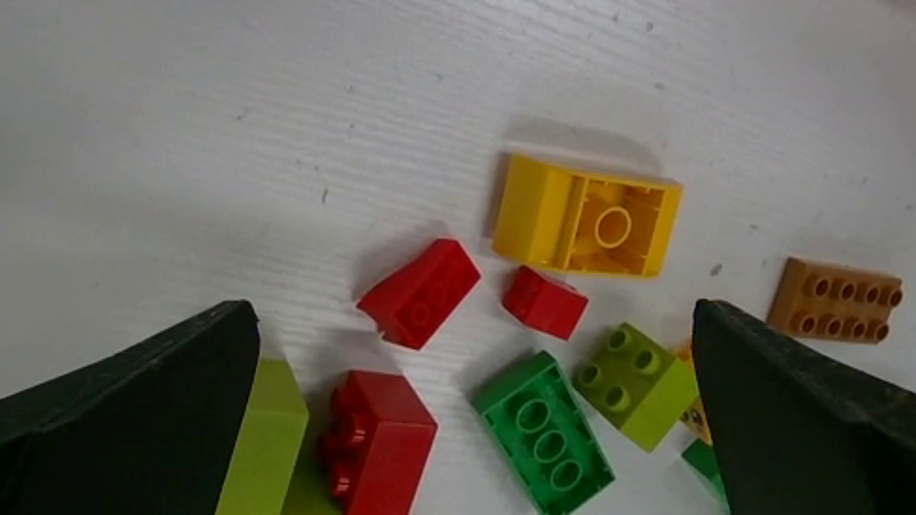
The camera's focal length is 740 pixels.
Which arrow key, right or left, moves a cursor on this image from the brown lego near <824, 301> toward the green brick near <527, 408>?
left
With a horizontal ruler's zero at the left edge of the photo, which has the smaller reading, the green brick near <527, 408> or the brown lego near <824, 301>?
the green brick
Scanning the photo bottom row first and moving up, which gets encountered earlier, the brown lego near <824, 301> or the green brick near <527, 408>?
the green brick
